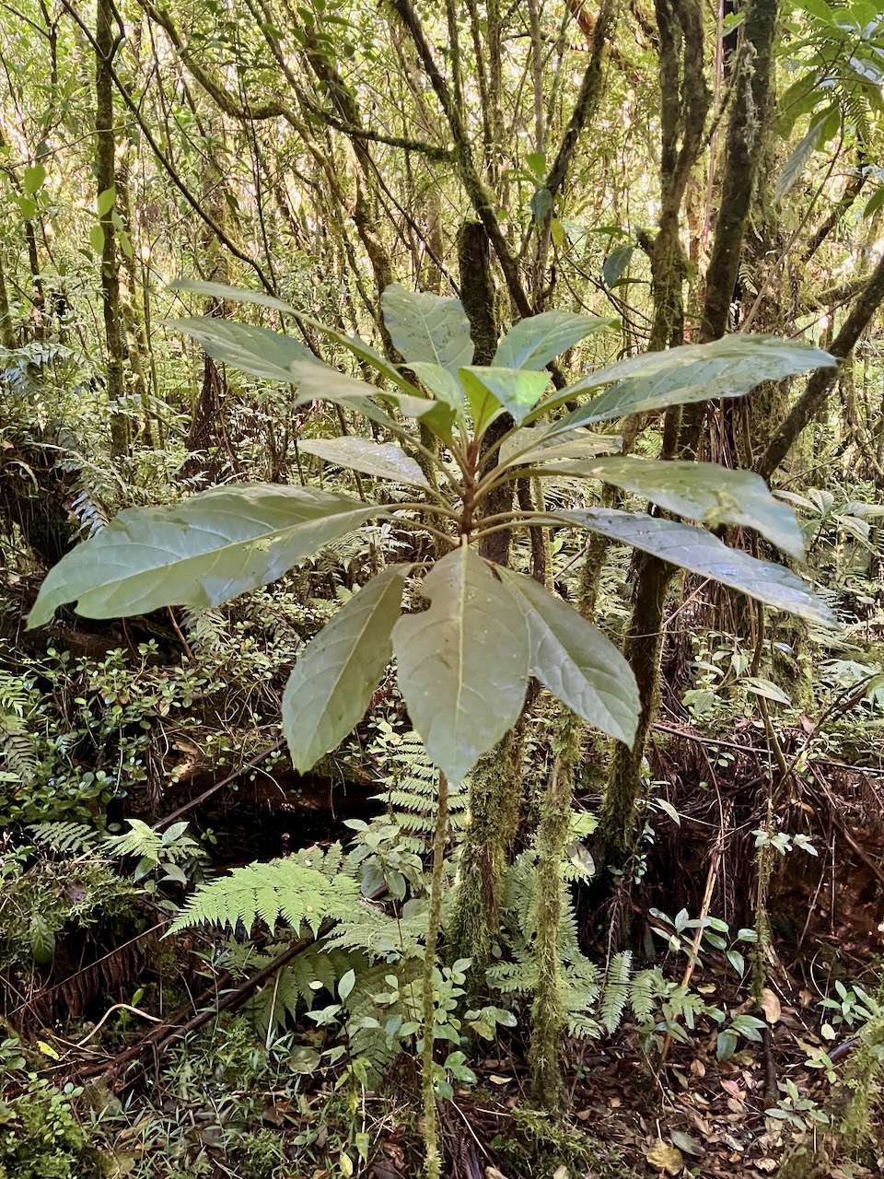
The z-distance from the camera to the large green leaf near 198,551 is seventy-seven centimetres.
The z-distance from the camera to the surface at 140,578 is seventy-three centimetres.
The z-distance from the camera to the surface at 263,551 is eighty centimetres.
The z-distance from the camera to the surface at 222,579 is seventy-six centimetres.
